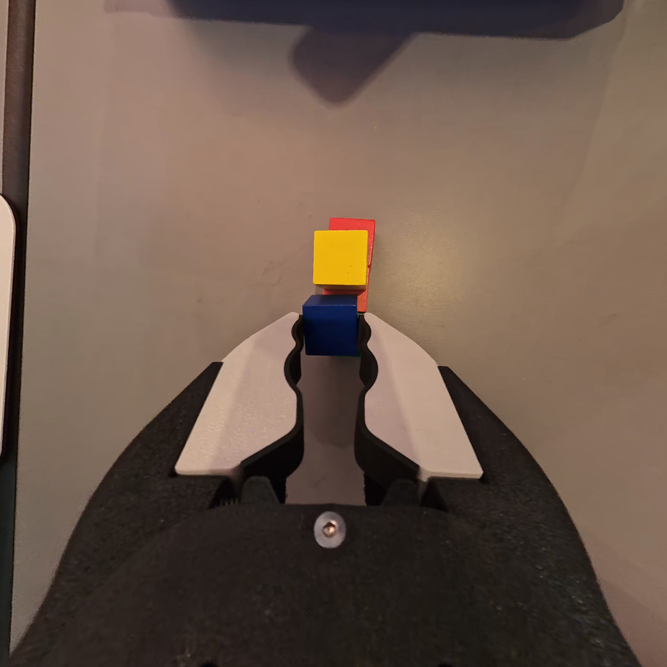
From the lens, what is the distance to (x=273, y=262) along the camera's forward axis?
18.6cm

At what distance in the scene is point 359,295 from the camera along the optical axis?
15.2 centimetres

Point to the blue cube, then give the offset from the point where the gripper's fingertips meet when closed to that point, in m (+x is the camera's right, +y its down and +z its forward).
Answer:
(330, 326), offset (0.000, 0.005, -0.016)

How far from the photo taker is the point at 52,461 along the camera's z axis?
0.219 metres

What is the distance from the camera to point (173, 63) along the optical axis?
0.608 feet

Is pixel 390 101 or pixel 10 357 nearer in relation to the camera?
pixel 390 101

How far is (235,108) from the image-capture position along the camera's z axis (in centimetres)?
18.2

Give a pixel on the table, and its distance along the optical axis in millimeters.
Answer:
(505, 216), 165 millimeters

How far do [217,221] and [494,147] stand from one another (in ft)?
0.582

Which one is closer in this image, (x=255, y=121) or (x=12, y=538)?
(x=255, y=121)

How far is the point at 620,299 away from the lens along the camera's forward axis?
16.0cm

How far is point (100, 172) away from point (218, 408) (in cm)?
22.4

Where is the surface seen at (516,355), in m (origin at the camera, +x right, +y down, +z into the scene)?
(0.111, 0.014, 0.169)

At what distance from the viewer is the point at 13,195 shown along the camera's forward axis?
208 millimetres

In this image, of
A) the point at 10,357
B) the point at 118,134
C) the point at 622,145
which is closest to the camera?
the point at 622,145

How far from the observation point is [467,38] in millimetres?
161

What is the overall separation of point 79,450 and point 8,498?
83 millimetres

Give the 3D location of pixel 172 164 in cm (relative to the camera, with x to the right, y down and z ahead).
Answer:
(-11.0, -11.5, 19.0)

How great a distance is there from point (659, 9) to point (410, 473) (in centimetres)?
26.9

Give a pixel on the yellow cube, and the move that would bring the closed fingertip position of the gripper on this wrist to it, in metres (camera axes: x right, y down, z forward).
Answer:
(340, 257), offset (0.004, -0.028, -0.013)
